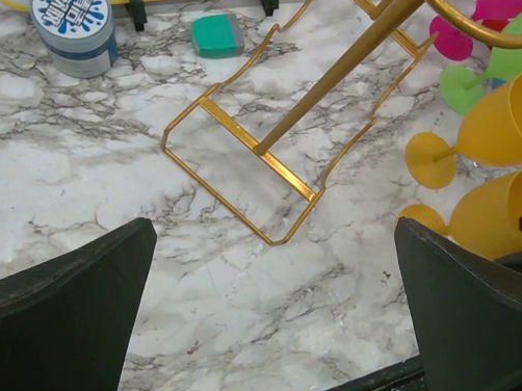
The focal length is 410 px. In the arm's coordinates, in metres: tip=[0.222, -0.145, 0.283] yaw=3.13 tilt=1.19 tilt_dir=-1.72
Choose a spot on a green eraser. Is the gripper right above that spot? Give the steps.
Green eraser: pixel (217, 34)
Going straight down, the gripper lands at: (196, 272)
Gap right in the image ≈ 0.004 m
Gap up in the image ≈ 0.250 m
Image right, in the arm's axes = (cos(yaw), sin(yaw)) = (cos(3.13), sin(3.13)) = (-1.000, 0.012)
Image up, in the arm's axes = (-sin(yaw), cos(yaw)) = (-0.012, -1.000)
Move = gap right × image right + gap up × image up = 0.004 × (-1.000, 0.012) + 0.250 × (-0.012, -1.000) = (-0.007, -0.250) m
New position = tip + move = (0.222, -0.145) + (-0.007, -0.250) = (0.215, -0.395) m
Distance to move = √((-0.007)² + (-0.250)²) = 0.250 m
Lined up (within 0.02 m)? 0.250 ≥ 0.02, so no
